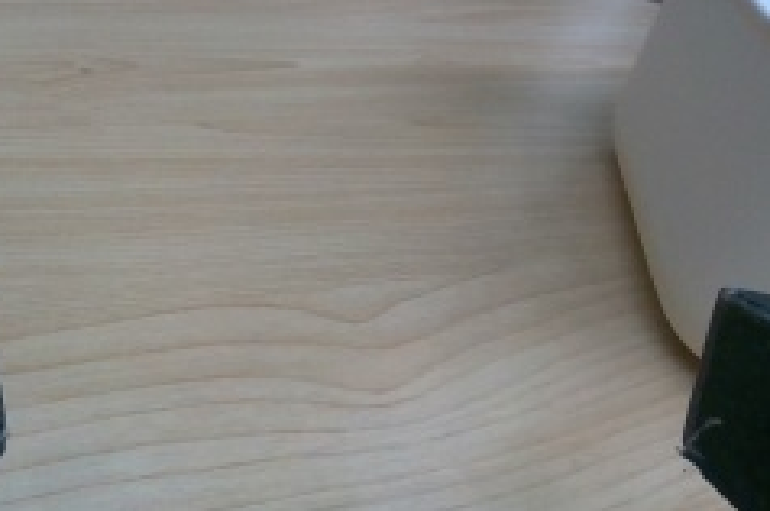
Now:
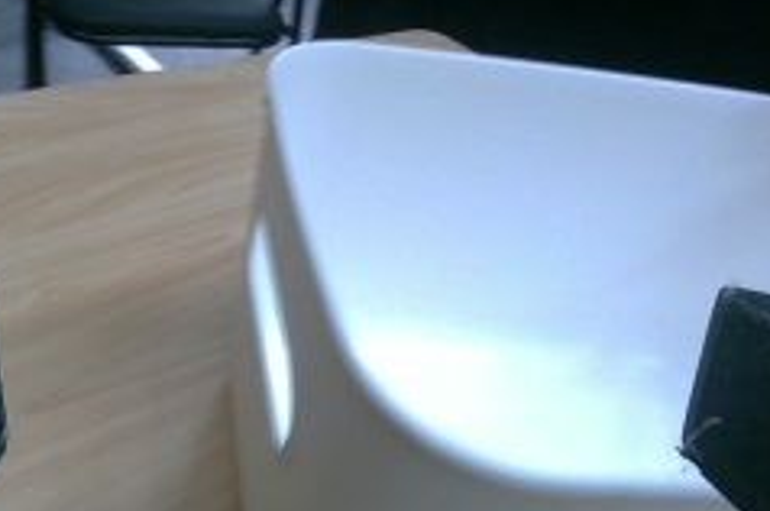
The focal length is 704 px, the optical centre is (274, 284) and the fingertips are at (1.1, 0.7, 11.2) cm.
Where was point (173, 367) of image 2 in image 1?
[541, 128]
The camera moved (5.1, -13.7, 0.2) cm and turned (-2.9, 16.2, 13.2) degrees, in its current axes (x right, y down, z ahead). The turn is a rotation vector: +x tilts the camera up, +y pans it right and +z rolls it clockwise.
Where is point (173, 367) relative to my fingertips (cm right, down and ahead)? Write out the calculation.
Match in image 1: (541, 128)
Lens distortion: small
Corrected for the turn = (541, 128) rotated by (2.9, -16.2, -13.2) degrees = (290, 68)
Shift in y = 68 - 367 = -299 px
Pixels from centre = 68 - 284 = -216 px
Depth = (focal length * move down - pixels from centre * move ahead) / shift = (704 * (-13.7) - (-216) * 0.2) / (-299) = (-9644.8 - (-43.2)) / (-299) = -9601.6 / (-299) = 32.1 cm
Right of the camera = (x - centre x) * depth / focal length = (173 - 274) * 32.1 / 704 = -4.6 cm
Down from the camera = (y - centre y) * depth / focal length = (367 - 284) * 32.1 / 704 = 3.8 cm
From the fingertips = (right, down, depth) - fingertips = (-4.6, 3.8, 32.1) - (1.1, 0.7, 11.2) = (-5.7, 3.1, 20.9) cm
Would the fingertips close on that exact spot? no
